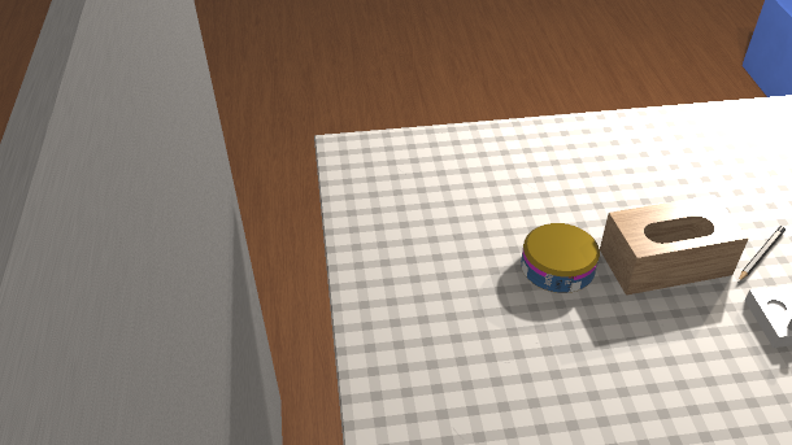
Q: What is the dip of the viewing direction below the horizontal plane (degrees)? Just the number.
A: 42
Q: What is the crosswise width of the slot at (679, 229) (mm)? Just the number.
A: 34
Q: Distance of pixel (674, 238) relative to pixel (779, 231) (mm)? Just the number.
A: 142
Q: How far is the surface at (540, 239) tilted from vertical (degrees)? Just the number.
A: 90
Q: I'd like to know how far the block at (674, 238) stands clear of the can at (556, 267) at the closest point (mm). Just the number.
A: 16
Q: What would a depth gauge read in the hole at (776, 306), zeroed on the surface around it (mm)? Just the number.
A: 3
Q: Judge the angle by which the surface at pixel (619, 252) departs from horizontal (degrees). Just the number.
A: 90
